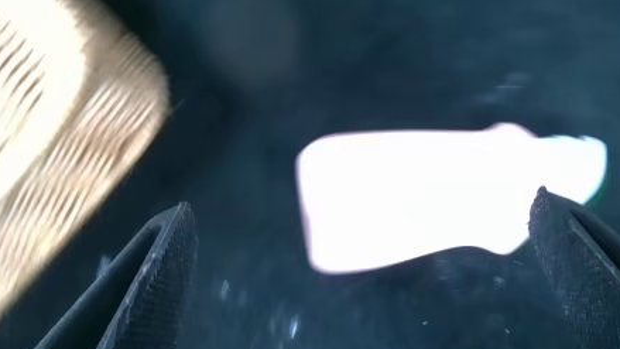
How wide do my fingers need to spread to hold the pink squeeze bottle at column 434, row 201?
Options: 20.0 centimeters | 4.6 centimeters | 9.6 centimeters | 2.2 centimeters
4.6 centimeters

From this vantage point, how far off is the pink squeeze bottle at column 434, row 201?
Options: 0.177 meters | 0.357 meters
0.177 meters

